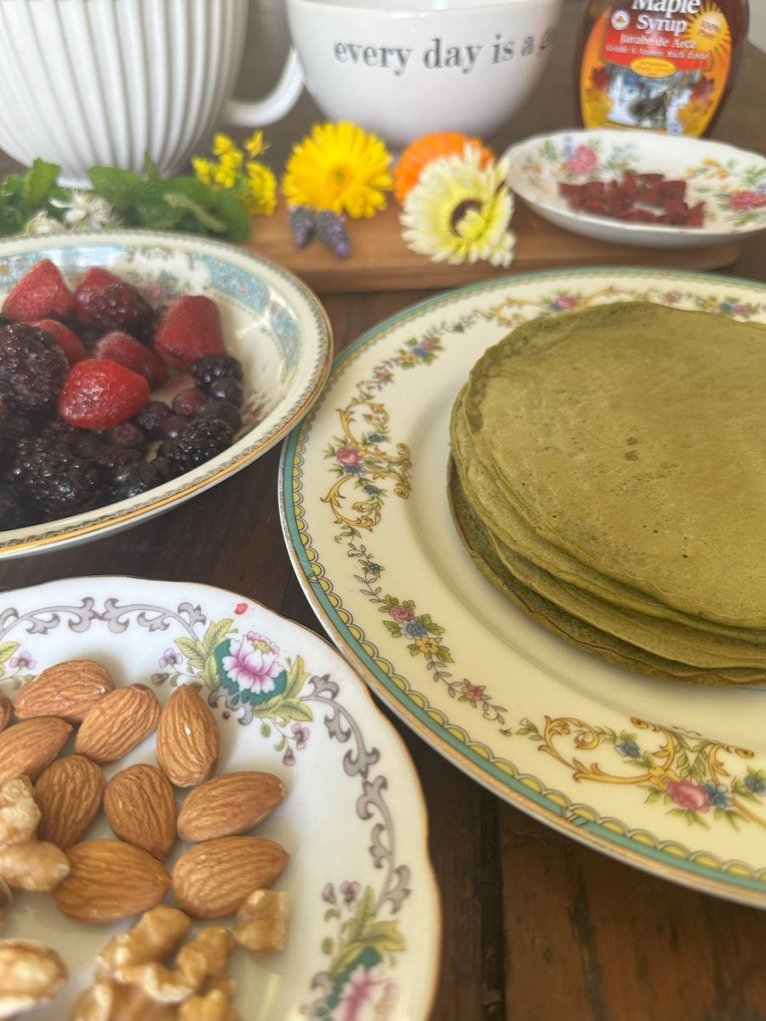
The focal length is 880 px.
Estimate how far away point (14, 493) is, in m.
0.25
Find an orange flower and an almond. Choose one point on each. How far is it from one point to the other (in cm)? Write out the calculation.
Orange flower: pixel (429, 154), depth ≈ 37.2 cm
Almond: pixel (111, 881), depth ≈ 18.1 cm
Offset in the image plane ≈ 23.9 cm
Depth offset = 37.2 − 18.1 = 19.1 cm
Straight-line distance = √(offset in the image plane² + depth offset²) = √(23.9² + 19.1²) = 30.6 cm
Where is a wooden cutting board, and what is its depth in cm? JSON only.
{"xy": [425, 275], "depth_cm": 36.4}
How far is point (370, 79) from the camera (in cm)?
37.9
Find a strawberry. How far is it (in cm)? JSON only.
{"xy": [101, 394], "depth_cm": 27.1}
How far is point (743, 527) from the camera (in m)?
0.23
